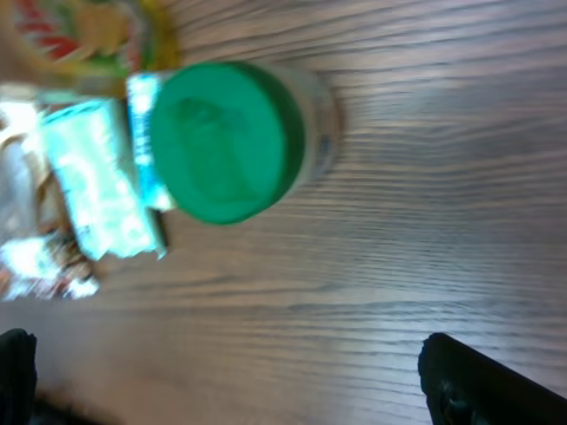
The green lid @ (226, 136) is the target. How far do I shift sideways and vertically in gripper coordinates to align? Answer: 0.005 meters left and 0.035 meters up
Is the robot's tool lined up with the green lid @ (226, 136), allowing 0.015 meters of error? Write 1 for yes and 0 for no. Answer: 0
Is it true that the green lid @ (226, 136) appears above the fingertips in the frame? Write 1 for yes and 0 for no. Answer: 1
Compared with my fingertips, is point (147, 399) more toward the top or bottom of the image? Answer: bottom
